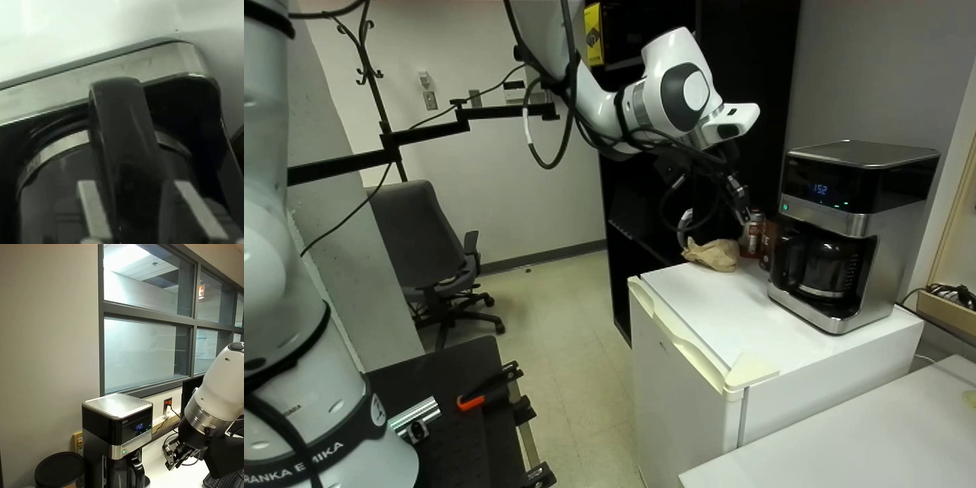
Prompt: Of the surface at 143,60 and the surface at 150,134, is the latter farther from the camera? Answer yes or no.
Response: no

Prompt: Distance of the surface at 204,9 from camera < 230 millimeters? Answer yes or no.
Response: no

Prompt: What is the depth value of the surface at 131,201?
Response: 297 millimeters from the camera.

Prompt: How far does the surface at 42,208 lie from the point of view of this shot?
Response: Estimated at 390 millimeters.

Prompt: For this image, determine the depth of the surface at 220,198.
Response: About 394 millimeters from the camera.

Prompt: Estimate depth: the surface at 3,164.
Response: It's about 454 millimeters away.

